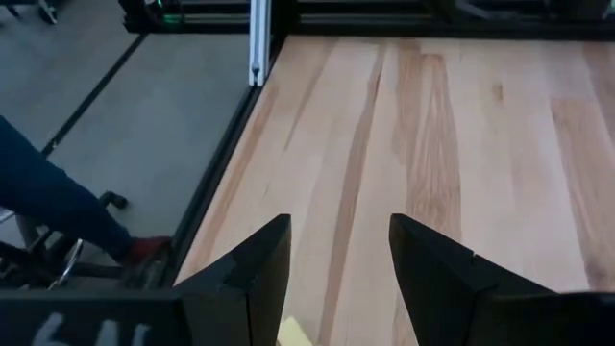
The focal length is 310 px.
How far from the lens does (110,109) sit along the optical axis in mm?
1743

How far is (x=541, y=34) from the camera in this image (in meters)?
0.370

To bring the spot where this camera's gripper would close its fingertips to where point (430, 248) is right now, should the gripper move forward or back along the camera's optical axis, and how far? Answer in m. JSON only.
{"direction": "back", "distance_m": 0.031}

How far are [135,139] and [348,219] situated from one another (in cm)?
159.7

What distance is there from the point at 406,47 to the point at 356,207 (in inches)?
9.46

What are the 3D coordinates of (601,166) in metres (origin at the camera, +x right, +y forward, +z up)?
(0.258, 0.273, 0.008)

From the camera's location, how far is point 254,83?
1.336 ft

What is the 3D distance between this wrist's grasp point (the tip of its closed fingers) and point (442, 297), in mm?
44

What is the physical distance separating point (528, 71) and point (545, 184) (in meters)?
0.151

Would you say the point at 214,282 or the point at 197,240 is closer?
the point at 214,282

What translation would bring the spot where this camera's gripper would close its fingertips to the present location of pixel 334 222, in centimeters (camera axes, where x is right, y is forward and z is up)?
(1.1, 17.2, -2.4)

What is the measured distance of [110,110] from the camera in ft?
5.700

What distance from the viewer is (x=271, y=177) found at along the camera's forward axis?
1.048ft

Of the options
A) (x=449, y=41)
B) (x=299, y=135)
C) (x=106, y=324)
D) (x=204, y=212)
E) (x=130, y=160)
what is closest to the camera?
(x=106, y=324)

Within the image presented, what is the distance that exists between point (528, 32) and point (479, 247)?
292 millimetres

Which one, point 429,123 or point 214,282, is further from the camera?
point 429,123

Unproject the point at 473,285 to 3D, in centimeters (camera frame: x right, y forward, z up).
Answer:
(3.2, 6.0, -2.2)

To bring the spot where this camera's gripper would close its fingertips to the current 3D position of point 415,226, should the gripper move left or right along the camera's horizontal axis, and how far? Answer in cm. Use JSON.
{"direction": "right", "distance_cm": 2.1}

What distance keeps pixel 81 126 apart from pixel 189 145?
0.737 m

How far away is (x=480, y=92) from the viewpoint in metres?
0.341

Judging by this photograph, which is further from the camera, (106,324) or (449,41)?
(449,41)

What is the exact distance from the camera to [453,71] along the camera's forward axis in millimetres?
365

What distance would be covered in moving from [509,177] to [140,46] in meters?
2.409

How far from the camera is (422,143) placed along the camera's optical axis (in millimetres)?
315

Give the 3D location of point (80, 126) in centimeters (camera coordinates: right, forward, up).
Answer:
(-126.6, 169.4, 27.0)

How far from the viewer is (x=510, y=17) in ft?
1.243

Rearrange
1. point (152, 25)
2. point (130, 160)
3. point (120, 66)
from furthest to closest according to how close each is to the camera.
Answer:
point (120, 66), point (130, 160), point (152, 25)
